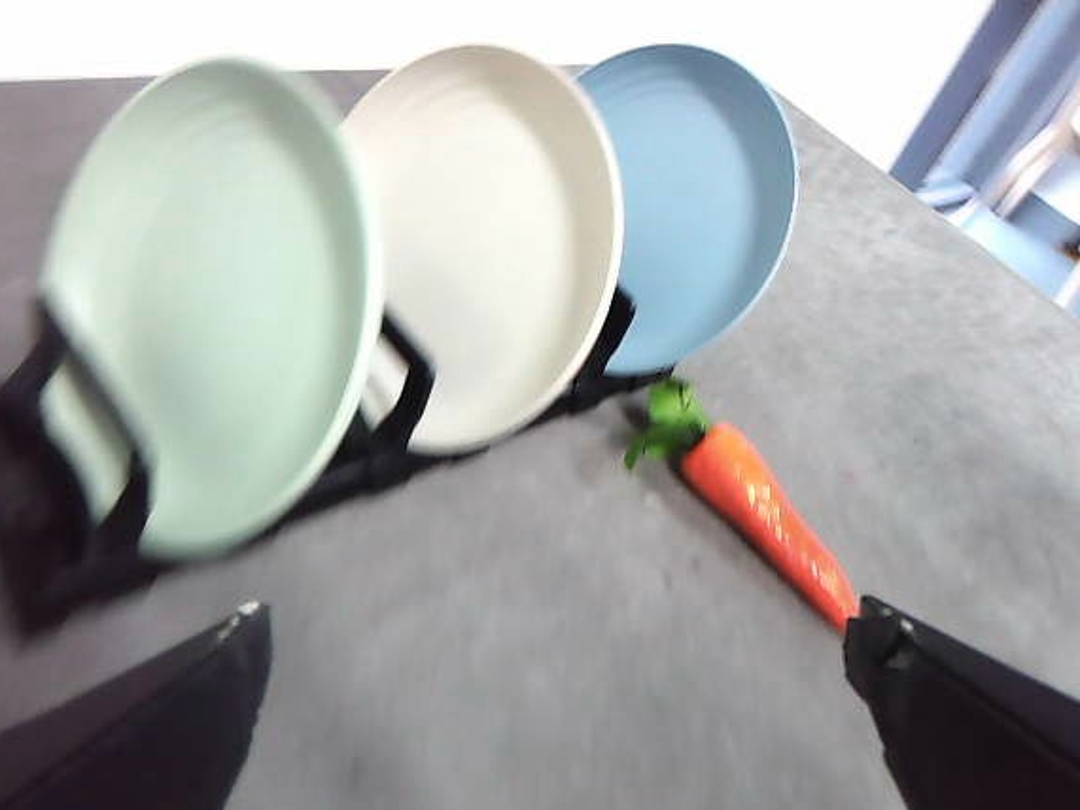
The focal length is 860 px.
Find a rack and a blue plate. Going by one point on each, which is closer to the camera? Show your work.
Rack: pixel (57, 551), depth ≈ 35.2 cm
Blue plate: pixel (702, 188), depth ≈ 52.7 cm
Depths: 35.2 < 52.7
Closer to the camera: rack
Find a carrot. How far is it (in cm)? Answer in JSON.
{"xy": [765, 517], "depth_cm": 48.8}
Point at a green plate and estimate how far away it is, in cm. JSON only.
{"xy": [210, 303], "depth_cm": 38.3}
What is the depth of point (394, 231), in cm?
47.0
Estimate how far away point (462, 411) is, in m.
0.43
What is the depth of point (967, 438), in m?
0.65
